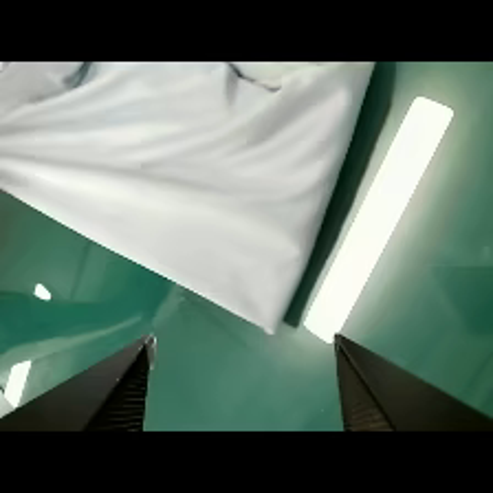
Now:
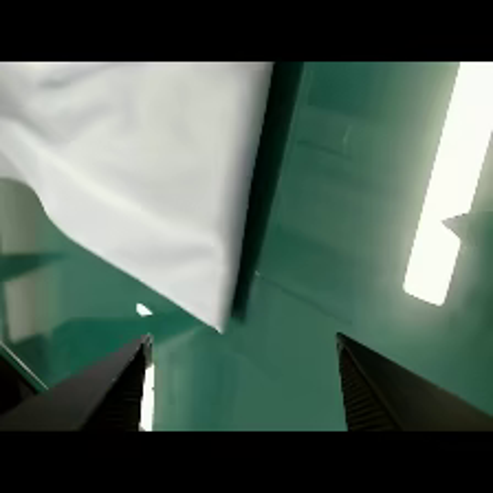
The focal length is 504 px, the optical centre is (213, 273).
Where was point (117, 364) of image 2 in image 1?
on the gripper
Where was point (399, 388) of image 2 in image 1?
on the gripper
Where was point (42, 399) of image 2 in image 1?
on the gripper
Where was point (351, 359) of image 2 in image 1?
on the gripper
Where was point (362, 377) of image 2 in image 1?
on the gripper
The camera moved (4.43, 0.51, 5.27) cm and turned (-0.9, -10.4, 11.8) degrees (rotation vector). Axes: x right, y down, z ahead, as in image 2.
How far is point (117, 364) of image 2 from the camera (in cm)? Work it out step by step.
Match in image 1: it moves with the camera, so can't triangulate
Depth by eye: about 14.3 cm
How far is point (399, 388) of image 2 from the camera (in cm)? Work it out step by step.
Match in image 1: it moves with the camera, so can't triangulate
Depth by eye: about 12.2 cm
